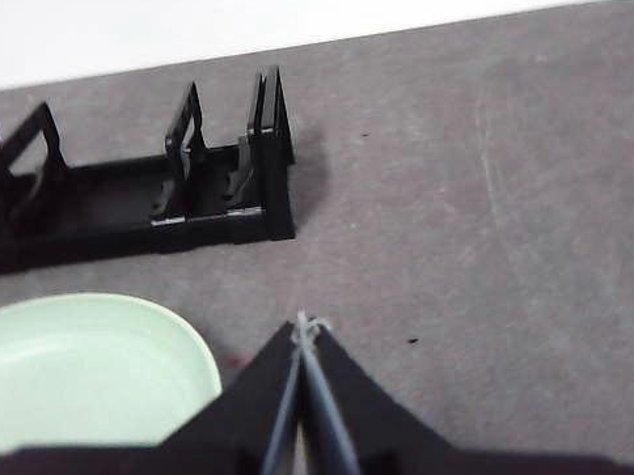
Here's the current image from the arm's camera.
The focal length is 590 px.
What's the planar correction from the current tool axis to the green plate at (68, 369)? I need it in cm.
12.5cm left, 11.3cm down
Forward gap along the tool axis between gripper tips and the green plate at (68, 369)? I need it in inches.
Roughly 5.8in
